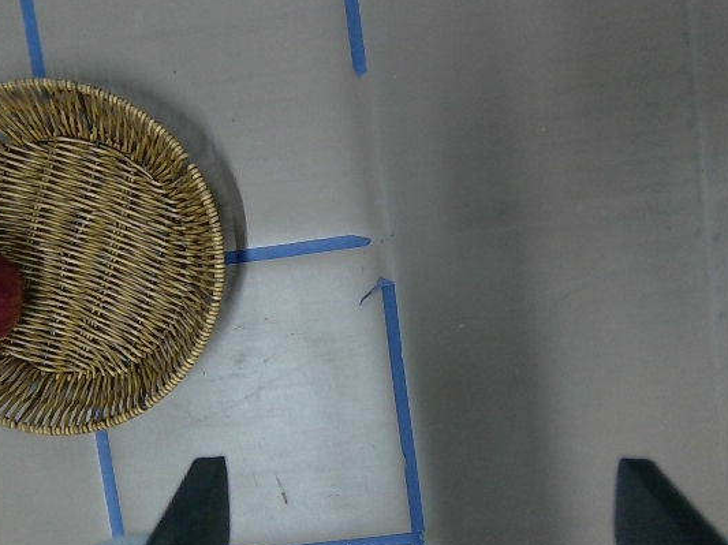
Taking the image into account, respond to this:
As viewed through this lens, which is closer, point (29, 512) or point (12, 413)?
point (12, 413)

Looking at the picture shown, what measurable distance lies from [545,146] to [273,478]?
322 mm

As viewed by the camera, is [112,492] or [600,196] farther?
[112,492]

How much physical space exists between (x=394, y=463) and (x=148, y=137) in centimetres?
30.0

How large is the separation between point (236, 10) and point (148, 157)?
4.81 inches

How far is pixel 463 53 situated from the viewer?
451mm

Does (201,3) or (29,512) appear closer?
(201,3)

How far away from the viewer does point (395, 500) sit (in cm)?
49.5

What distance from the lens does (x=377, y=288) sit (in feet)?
1.56

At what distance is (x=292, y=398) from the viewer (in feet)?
1.60

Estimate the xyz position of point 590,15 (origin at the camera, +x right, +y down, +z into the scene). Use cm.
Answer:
(15.9, -18.0, 44.5)

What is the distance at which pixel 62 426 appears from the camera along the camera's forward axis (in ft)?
1.50

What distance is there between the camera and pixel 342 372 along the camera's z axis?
484mm

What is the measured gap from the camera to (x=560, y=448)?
0.49 m

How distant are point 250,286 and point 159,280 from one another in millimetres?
67

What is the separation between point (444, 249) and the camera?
1.543ft

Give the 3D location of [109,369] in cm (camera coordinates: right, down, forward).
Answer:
(-19.0, 7.3, 47.8)

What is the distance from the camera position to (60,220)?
46.7cm

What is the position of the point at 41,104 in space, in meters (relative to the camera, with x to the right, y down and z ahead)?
(-0.224, -0.117, 0.442)

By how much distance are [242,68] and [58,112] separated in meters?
0.13

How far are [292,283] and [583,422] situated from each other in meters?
0.24
